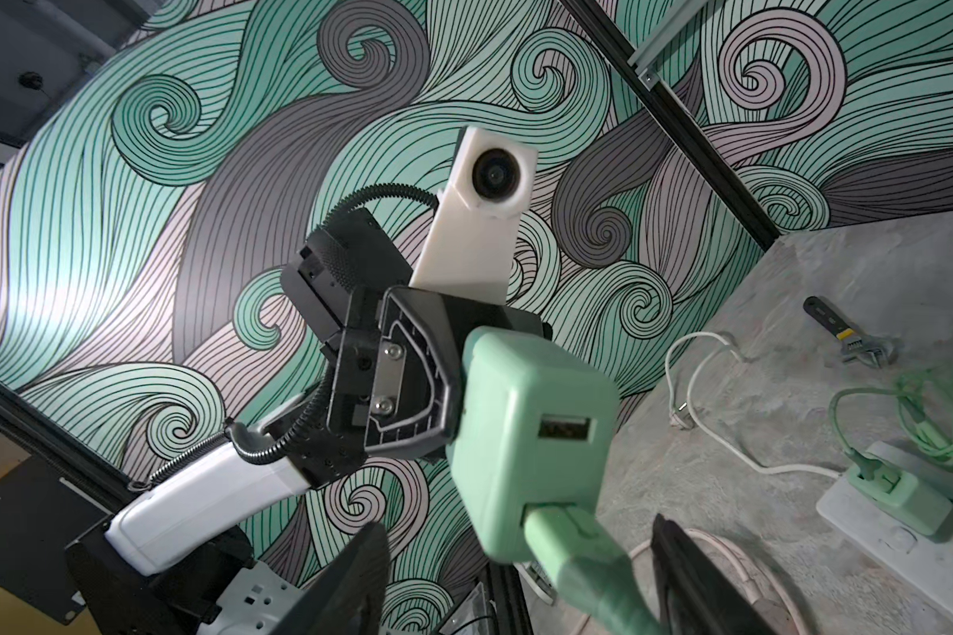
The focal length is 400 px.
If I tell someone to run a cable straight from the camera to one object, which needs more cable, the green USB plug at column 556, row 527 or the white power strip at column 926, row 563?

The white power strip

If this image is rotated 90 degrees clockwise, would the white power strip at column 926, row 563 end up above or below the gripper?

Below

If the white power strip at column 926, row 563 had to be moved to sit on the centre marker, should it go left or right?

Left

If a second camera were placed far out along the first camera's view direction, facing back at it, which object would it see as more distant, the green USB plug at column 556, row 527 or the white power strip at column 926, row 563?

The green USB plug

